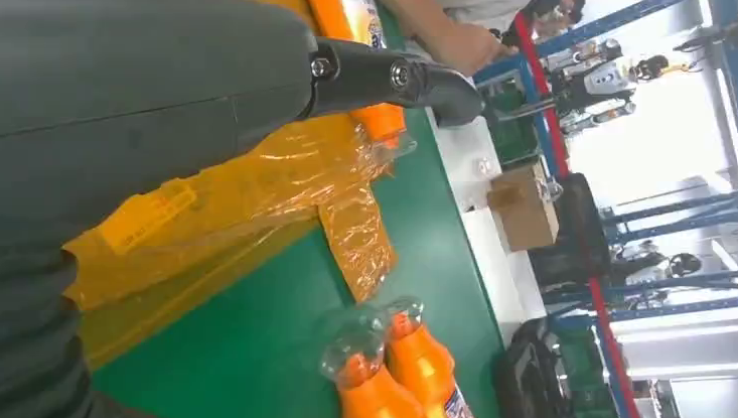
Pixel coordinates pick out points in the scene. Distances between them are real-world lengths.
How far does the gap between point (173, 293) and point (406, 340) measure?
0.850 ft

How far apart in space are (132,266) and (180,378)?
0.080 metres

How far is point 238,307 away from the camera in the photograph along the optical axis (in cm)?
33.9

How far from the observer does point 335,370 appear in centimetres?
38.7

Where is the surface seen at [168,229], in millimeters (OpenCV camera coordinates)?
(-138, 14, 299)

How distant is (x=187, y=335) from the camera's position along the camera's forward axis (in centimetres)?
29.5

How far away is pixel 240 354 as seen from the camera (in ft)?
1.081

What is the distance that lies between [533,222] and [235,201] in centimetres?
91.5

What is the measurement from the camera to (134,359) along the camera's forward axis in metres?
0.259

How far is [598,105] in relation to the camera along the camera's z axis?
3.455 metres

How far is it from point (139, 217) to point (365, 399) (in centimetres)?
23.6

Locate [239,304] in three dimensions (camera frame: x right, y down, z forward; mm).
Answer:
(-102, 75, 340)

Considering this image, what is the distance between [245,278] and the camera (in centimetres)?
35.2

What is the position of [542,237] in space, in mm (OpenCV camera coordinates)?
(449, 73, 1104)

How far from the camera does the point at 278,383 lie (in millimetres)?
355

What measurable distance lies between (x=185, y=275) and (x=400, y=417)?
0.221 meters

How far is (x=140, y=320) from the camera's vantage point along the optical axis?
26.8 cm

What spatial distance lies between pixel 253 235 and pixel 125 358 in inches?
5.51
